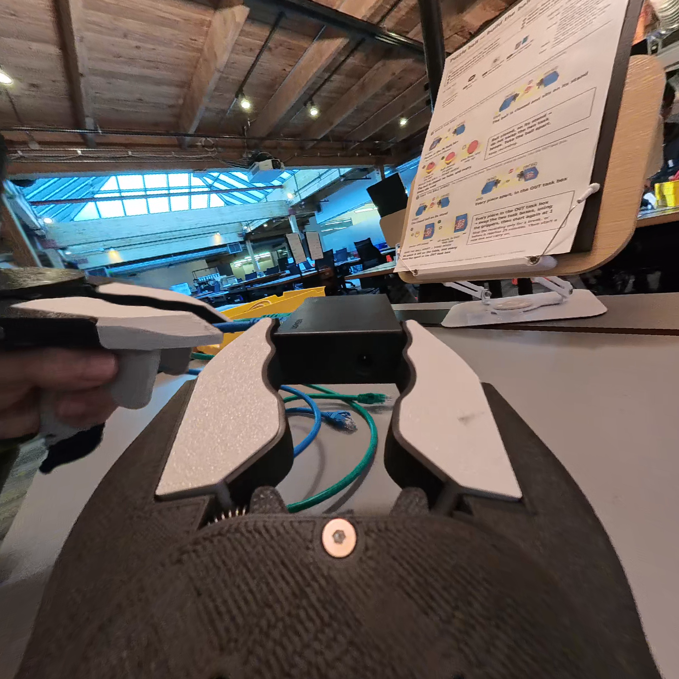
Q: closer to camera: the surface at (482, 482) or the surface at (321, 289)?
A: the surface at (482, 482)
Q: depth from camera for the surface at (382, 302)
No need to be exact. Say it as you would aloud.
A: one hundred fifty-five millimetres
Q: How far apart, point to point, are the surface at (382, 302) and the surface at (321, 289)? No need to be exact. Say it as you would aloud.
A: five hundred sixty-nine millimetres
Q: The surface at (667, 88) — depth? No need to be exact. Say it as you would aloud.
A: one thousand one hundred forty millimetres
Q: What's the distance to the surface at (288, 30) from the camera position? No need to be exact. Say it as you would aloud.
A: three thousand three hundred three millimetres
